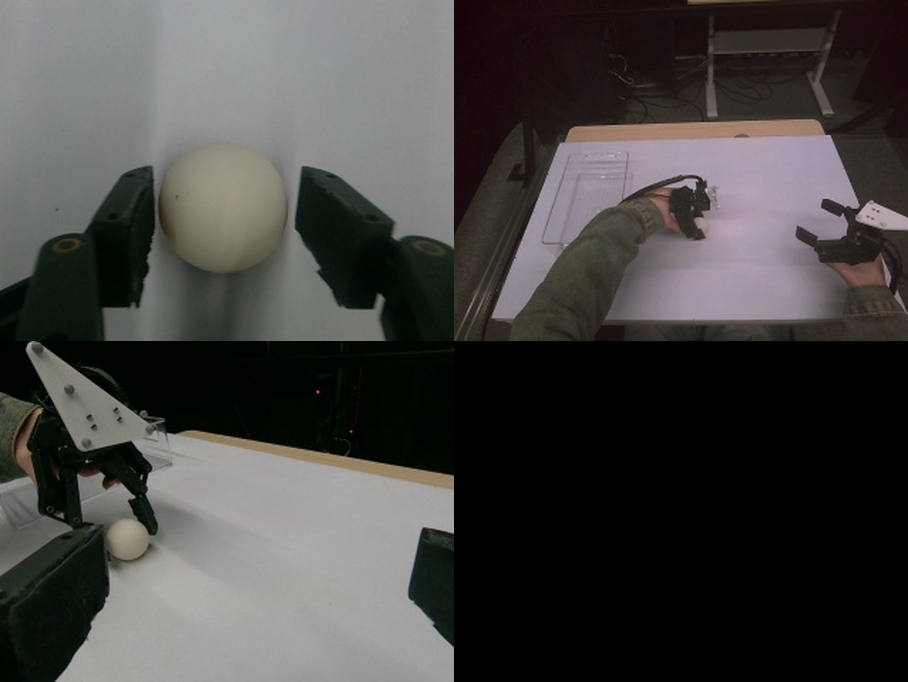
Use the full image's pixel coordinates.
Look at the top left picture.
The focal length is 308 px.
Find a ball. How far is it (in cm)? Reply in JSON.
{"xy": [223, 208], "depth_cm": 7.2}
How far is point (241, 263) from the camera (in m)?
0.077
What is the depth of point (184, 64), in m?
0.119
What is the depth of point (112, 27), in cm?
12.0
